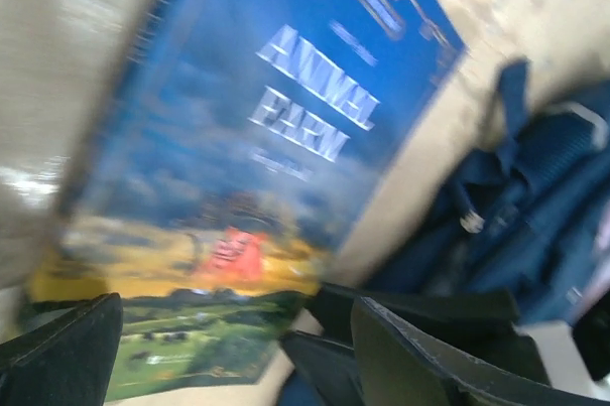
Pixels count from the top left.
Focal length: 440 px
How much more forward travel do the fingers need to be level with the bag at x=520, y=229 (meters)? 0.137 meters
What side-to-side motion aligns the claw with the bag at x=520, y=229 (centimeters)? 20.5 centimeters to the right
